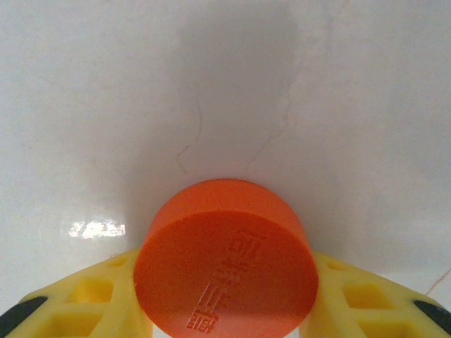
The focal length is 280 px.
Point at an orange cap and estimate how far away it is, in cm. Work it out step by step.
Position in the image: (226, 269)
Endpoints: (137, 258), (313, 258)
Size in the image = 313 - 137 = 176 px
True size ~ 4.4 cm
Distance from the camera = focal length * true size / size in the image = 280 * 4.4 / 176 = 7.0 cm
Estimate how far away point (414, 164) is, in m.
0.080
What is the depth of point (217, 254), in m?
0.069
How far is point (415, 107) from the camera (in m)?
0.074
